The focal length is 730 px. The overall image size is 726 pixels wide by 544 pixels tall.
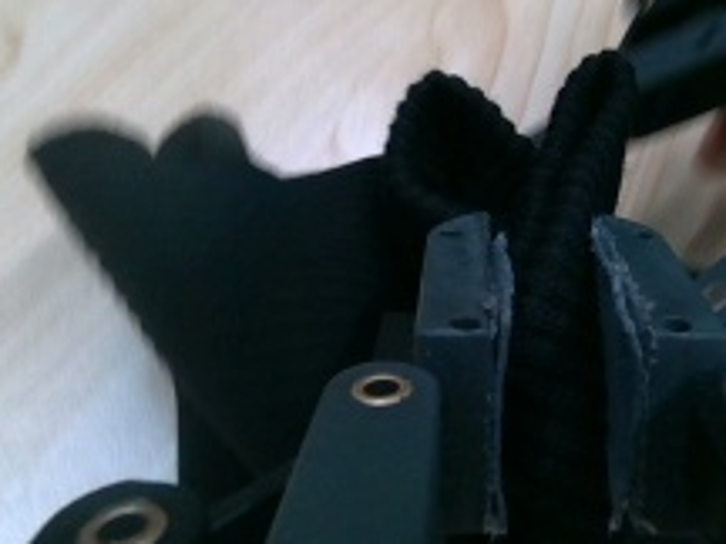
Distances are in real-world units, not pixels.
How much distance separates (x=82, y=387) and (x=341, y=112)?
96mm

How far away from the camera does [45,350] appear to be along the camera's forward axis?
0.547ft

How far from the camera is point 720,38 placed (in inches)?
5.18

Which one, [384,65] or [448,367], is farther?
[384,65]

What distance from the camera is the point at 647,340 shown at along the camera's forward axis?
0.071 metres

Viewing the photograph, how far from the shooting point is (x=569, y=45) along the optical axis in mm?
221

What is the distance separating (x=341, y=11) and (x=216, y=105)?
5.3 cm

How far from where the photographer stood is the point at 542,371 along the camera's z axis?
3.26 inches

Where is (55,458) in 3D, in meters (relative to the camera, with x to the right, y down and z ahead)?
(-0.059, 0.036, 0.155)

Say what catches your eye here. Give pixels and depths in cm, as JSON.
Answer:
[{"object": "sock", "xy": [546, 169], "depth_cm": 10.5}]

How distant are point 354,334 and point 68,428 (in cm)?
8.6

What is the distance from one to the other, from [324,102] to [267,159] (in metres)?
0.026

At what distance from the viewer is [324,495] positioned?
5.8 centimetres

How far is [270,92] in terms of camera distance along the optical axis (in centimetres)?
20.8

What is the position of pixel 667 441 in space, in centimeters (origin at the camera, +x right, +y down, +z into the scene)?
(3.0, 1.7, 7.0)

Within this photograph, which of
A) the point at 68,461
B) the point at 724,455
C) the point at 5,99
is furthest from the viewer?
the point at 5,99

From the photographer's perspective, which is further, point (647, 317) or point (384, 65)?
point (384, 65)

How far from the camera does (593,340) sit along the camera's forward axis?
8.6cm
